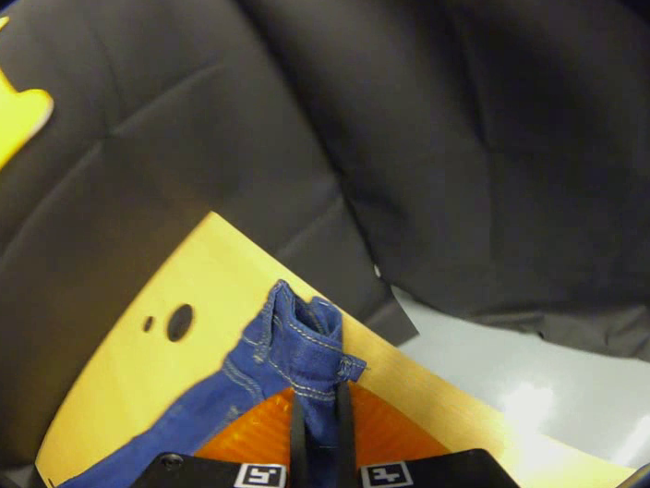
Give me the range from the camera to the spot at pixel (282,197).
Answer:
Estimated at 457 mm.
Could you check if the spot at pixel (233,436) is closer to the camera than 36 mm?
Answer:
No.
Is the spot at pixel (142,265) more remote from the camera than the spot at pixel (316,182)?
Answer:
No.
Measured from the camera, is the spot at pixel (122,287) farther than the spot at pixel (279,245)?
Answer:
No.
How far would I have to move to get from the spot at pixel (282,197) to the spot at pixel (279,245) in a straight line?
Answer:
Best guess: 90 mm.
